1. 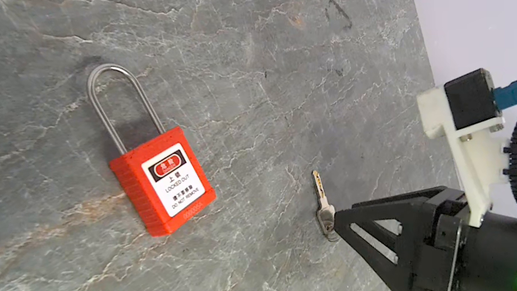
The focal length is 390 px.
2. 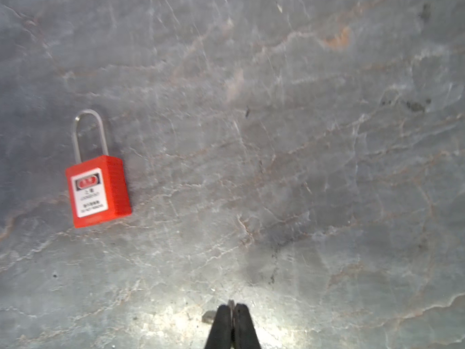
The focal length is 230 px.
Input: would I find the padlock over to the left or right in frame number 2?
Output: left
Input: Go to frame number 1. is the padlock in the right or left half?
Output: left
